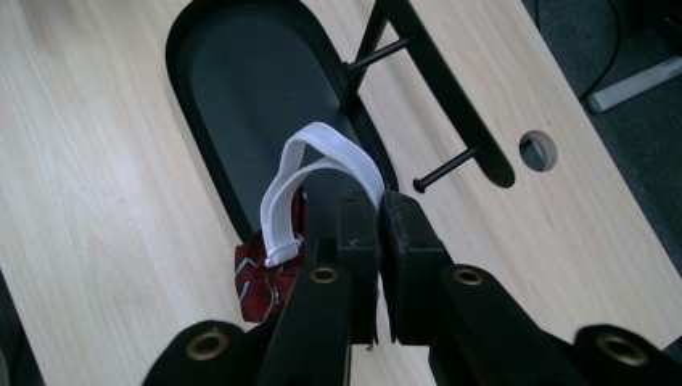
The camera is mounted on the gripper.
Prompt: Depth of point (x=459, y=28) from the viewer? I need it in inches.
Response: approx. 16.1 in

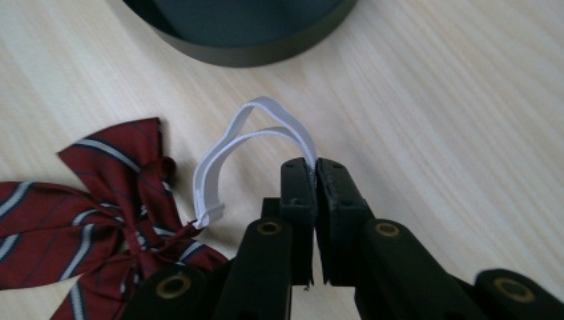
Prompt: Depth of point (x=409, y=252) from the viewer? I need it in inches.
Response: approx. 2.4 in

